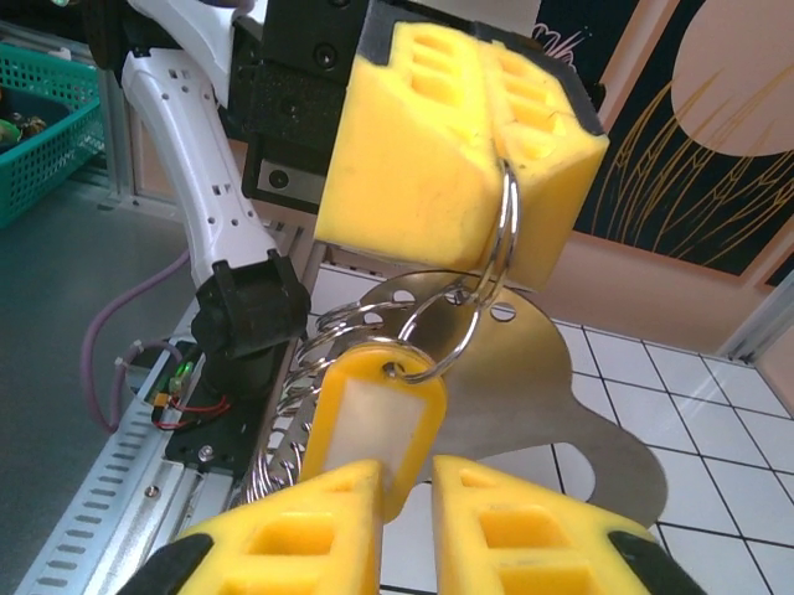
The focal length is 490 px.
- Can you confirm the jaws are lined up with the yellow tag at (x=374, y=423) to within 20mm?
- Yes
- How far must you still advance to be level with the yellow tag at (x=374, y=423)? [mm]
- 14mm
